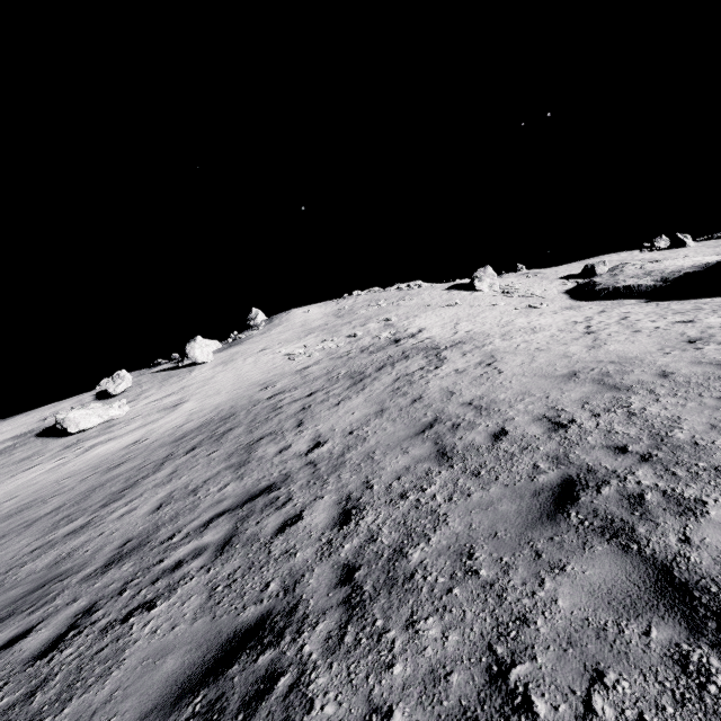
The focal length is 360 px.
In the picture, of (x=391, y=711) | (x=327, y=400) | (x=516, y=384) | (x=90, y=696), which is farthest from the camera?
(x=327, y=400)

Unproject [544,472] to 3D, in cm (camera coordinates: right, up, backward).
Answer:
(263, -160, -515)

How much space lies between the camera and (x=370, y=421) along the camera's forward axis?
10.1m

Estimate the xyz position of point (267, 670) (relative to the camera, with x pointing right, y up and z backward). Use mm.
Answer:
(-841, -2810, -3264)

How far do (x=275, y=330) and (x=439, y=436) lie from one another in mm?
42462

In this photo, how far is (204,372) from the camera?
29.2 meters

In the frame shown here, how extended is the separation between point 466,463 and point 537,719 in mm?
4008

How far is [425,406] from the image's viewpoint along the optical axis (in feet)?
33.0

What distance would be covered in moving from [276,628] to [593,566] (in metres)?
3.17

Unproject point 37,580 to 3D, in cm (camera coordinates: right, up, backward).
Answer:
(-638, -436, -713)

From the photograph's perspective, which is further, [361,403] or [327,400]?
[327,400]

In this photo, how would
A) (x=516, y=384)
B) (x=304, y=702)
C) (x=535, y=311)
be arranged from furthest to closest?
1. (x=535, y=311)
2. (x=516, y=384)
3. (x=304, y=702)

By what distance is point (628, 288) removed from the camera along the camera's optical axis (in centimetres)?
3186

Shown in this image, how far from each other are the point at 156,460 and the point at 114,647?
9.83 meters

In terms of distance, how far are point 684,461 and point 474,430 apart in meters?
3.41

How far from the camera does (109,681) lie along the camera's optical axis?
380 centimetres

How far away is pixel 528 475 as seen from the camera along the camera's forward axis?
520 cm

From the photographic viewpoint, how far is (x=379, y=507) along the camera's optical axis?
5621 millimetres

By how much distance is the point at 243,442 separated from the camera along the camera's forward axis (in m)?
11.8

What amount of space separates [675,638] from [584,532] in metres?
1.28

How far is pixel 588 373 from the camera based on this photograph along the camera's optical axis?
30.0 feet

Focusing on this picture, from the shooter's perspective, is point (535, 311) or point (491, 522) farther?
point (535, 311)

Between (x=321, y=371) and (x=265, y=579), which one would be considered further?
(x=321, y=371)
